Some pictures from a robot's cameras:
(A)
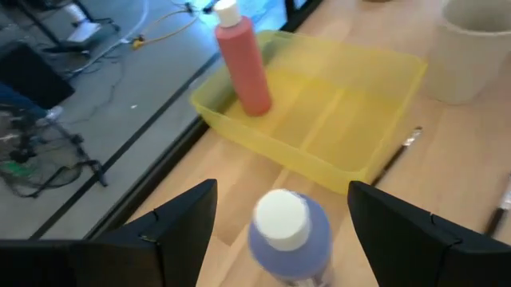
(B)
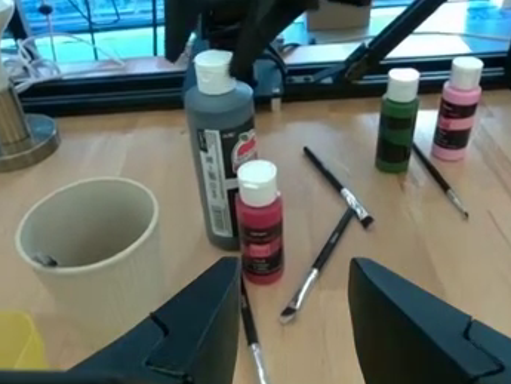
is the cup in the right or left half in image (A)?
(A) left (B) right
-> B
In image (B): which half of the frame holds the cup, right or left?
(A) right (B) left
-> B
